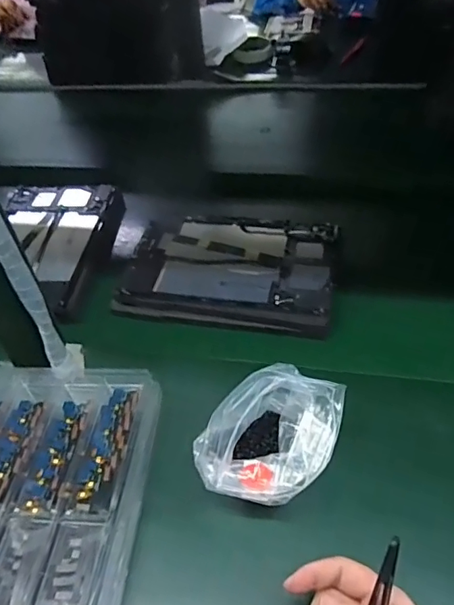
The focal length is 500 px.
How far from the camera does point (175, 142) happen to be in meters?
1.047

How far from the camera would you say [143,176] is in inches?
42.82

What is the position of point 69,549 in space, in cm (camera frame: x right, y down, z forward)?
(-11.5, 18.0, 36.4)

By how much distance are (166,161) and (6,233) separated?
2.362 feet

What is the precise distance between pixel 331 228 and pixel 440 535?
1.133ft

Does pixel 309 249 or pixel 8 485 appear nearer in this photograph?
pixel 8 485

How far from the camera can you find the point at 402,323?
51.6cm

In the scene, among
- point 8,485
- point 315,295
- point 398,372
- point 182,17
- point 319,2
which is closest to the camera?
point 8,485

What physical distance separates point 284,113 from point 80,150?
44.9 centimetres

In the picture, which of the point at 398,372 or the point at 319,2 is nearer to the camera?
the point at 398,372

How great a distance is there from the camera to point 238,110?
39.71 inches

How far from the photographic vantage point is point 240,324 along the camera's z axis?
54.1 cm

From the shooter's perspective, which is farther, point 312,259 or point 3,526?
point 312,259

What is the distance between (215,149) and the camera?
3.311 ft

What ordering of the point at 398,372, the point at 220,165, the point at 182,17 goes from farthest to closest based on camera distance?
the point at 220,165
the point at 182,17
the point at 398,372

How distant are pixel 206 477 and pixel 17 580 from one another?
14.8cm

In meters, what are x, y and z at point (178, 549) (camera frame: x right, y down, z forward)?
(-0.039, 0.195, 0.395)

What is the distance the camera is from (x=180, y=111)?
101.4 centimetres

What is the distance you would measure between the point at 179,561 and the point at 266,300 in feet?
0.867

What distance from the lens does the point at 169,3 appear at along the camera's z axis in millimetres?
894

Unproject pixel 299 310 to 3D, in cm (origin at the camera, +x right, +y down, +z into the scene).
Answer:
(7.7, 0.9, 52.8)

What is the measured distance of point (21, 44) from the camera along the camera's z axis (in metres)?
1.264
